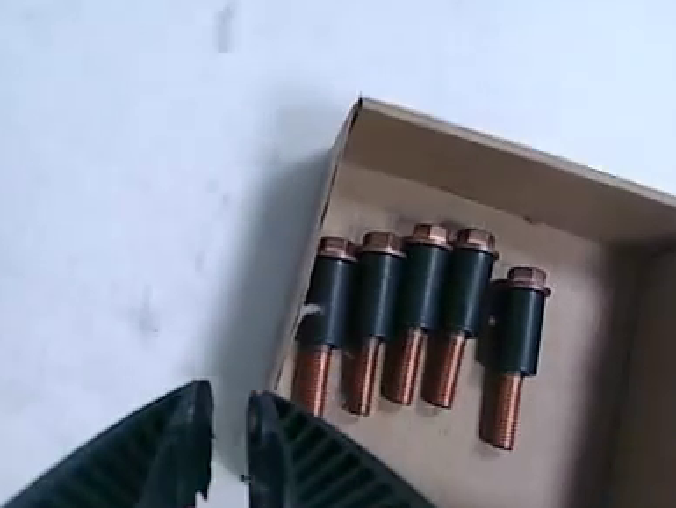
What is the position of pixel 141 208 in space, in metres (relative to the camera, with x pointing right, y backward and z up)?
(-0.082, -0.324, 0.019)

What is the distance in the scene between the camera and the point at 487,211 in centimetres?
35.0

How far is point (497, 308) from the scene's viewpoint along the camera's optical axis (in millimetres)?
334

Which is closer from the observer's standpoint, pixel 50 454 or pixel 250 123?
pixel 50 454

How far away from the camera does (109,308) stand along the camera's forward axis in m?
0.31

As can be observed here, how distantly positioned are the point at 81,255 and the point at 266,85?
0.11 meters

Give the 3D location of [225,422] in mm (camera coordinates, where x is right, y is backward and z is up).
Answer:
(-45, -310, -67)

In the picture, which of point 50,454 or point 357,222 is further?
point 357,222

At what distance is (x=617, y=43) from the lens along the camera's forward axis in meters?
0.39

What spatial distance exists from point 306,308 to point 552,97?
15.8 cm

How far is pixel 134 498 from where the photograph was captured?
0.10m

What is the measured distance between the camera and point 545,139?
0.37 meters

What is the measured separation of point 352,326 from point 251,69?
122 mm

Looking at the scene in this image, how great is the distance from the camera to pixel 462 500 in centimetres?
31.9

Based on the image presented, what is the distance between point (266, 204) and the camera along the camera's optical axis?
33.5 cm

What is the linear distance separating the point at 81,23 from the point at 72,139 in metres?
0.05

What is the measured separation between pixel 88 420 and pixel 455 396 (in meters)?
0.15

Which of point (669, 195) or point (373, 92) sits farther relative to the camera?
point (373, 92)

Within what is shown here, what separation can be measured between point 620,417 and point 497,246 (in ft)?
0.28

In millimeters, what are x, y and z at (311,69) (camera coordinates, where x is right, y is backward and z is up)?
(-12, -354, 82)

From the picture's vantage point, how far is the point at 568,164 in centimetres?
30.3
